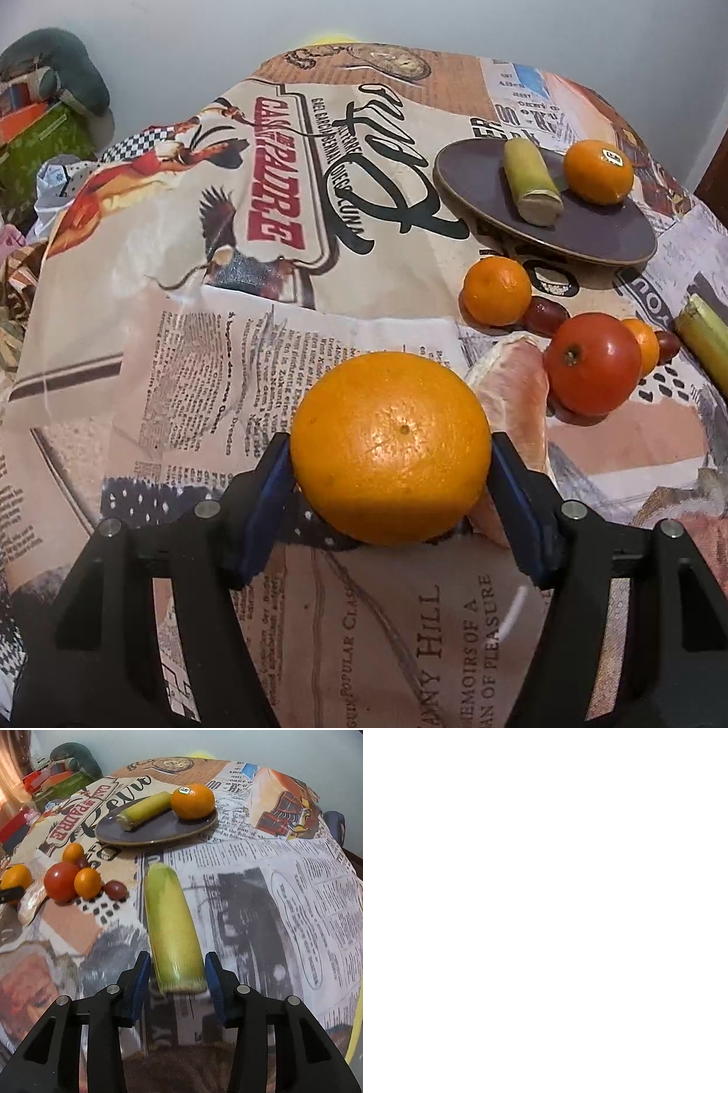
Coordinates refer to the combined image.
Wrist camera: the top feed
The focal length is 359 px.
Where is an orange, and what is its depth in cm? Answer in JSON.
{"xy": [390, 446], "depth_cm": 9.1}
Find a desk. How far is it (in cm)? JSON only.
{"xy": [217, 350], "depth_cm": 15.5}
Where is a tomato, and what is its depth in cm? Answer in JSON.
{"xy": [593, 363], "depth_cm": 13.6}
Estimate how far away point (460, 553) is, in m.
0.11
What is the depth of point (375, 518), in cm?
9.0
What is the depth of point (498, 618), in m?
0.09
